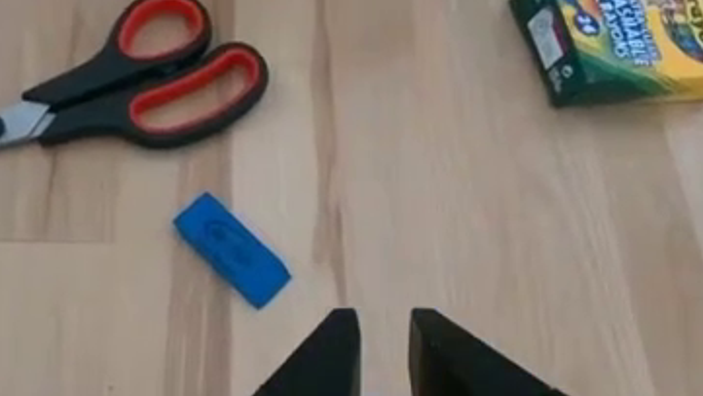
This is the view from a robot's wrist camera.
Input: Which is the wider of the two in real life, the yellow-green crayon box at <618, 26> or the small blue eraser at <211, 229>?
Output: the yellow-green crayon box
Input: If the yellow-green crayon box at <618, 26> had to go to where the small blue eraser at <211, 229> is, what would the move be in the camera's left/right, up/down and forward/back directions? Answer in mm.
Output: left 199 millimetres, down 105 millimetres, back 74 millimetres
